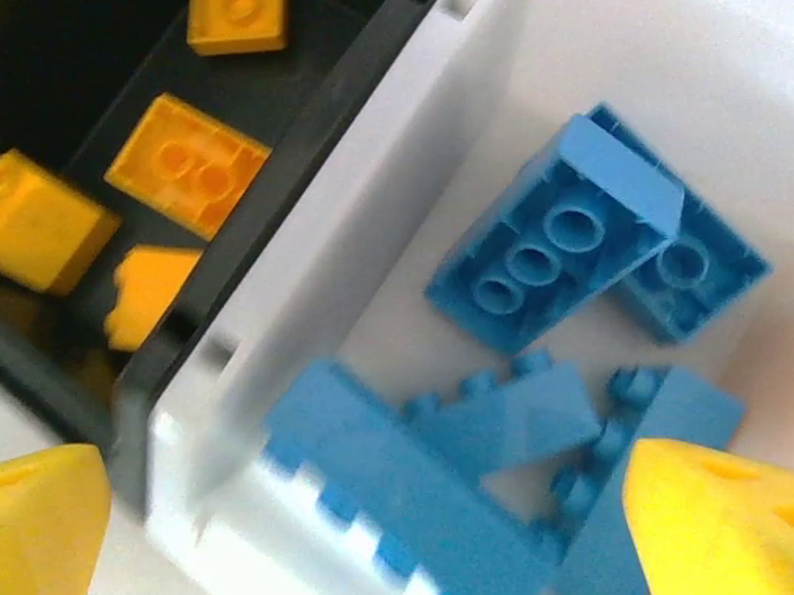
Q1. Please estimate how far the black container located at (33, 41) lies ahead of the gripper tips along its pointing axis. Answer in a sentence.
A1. The approach-axis offset between the TCP and the black container located at (33, 41) is 124 mm.

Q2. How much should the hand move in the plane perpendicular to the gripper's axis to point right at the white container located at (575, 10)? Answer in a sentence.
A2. To point right at the white container located at (575, 10), I need to shift 51 mm to the right and 58 mm up.

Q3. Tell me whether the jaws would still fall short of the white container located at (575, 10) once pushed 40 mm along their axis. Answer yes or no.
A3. yes

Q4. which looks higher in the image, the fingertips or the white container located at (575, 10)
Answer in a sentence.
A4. The white container located at (575, 10) is higher in the image.

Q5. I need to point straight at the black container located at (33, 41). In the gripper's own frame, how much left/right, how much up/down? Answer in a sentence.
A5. The sideways and vertical offset from the gripper's axis to the black container located at (33, 41) is 99 mm to the left and 46 mm up.

